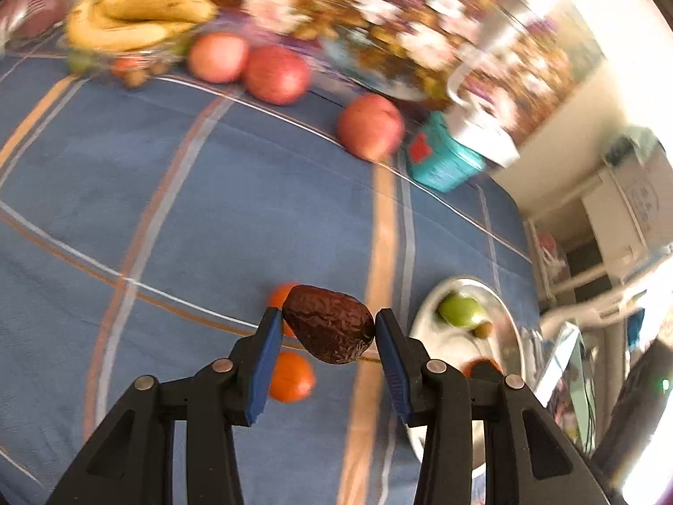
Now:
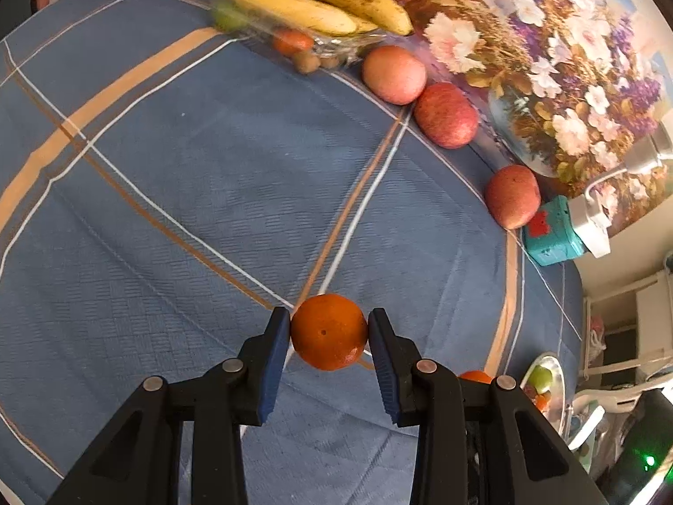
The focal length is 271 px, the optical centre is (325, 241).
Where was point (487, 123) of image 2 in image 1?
[329, 67]
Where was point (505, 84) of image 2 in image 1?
[335, 25]
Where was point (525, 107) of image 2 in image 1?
[365, 39]
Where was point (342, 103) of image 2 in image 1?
[167, 100]
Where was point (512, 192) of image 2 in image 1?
[360, 122]
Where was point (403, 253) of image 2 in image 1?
[223, 209]
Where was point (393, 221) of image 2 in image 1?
[211, 184]
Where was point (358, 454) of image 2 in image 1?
hidden
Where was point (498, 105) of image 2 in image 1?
[334, 47]
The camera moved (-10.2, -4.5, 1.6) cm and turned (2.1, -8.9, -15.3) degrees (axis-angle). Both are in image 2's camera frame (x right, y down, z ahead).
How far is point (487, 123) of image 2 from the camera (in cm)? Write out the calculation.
Match in image 1: (329, 67)
Lens distortion: too large to triangulate
Depth ≈ 28.5 cm
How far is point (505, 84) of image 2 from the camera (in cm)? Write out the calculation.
Match in image 1: (335, 25)
Lens distortion: too large to triangulate
Depth ≈ 23.7 cm
